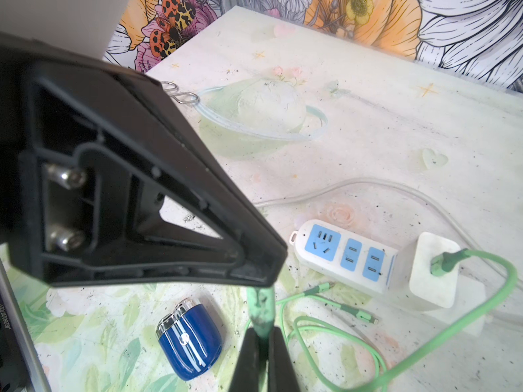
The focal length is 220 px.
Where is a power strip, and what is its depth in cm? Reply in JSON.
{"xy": [344, 257], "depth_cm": 25.2}
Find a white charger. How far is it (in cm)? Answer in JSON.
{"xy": [433, 270], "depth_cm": 18.1}
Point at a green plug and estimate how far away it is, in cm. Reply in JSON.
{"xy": [260, 308], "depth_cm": 8.7}
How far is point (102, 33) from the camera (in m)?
0.087
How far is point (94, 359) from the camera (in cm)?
27.0
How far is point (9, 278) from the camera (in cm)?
33.7
